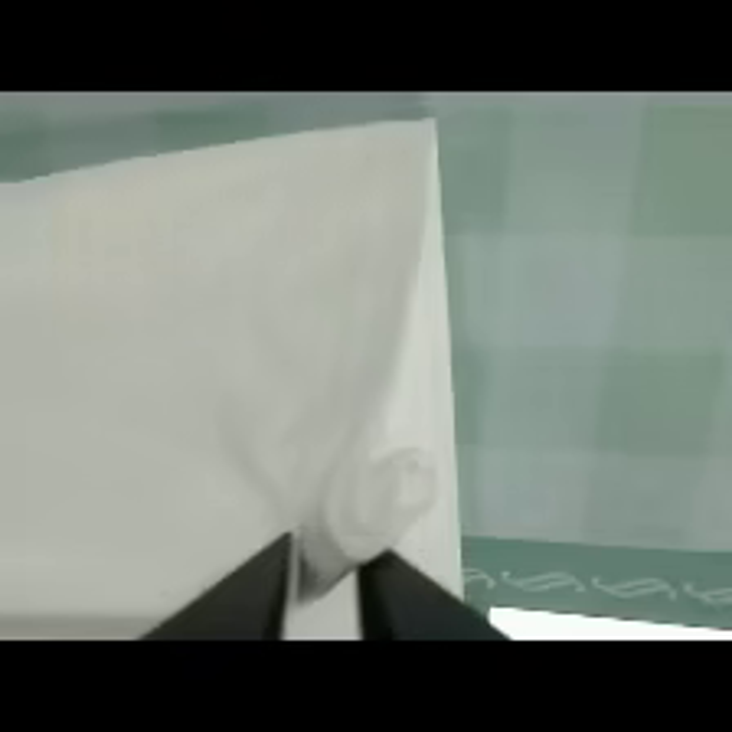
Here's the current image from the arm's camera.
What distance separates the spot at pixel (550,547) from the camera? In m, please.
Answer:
About 0.311 metres.
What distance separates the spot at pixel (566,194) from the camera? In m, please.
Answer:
About 0.259 metres.
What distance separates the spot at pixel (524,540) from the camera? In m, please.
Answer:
About 0.311 metres.
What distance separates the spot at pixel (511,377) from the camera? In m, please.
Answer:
About 0.286 metres.
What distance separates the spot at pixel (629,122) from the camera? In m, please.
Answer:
About 0.248 metres.
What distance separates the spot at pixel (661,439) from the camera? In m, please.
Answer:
About 0.288 metres.
